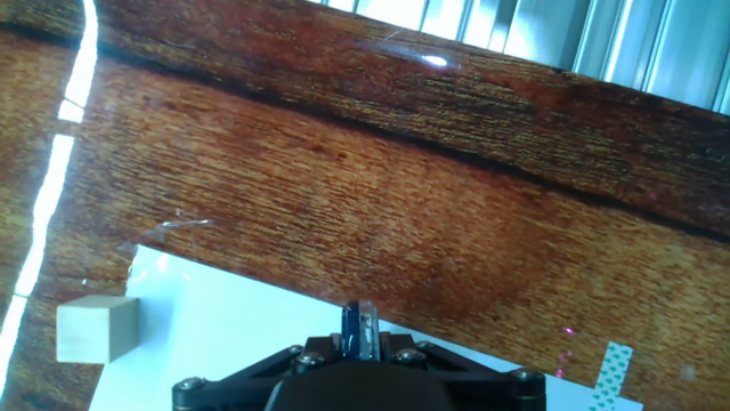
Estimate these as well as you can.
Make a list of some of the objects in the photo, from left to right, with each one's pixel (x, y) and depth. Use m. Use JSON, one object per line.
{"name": "white cube block", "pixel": [90, 329], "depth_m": 0.273}
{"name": "white paper sheet", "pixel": [196, 319], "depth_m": 0.300}
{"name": "patterned washi tape strip", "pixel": [606, 392], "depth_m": 0.282}

